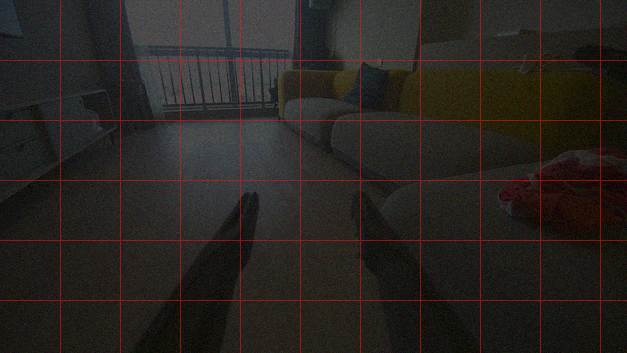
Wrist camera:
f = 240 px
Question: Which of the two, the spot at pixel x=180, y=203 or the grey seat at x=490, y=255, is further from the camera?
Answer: The spot at pixel x=180, y=203.

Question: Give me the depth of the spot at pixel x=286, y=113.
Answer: 2.68 m.

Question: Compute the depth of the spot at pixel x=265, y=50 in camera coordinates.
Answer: 3.31 m.

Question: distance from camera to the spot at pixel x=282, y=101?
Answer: 2.80 m.

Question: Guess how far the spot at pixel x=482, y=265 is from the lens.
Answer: 0.41 m.

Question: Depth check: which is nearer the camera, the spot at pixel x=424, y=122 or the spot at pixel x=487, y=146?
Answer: The spot at pixel x=487, y=146.

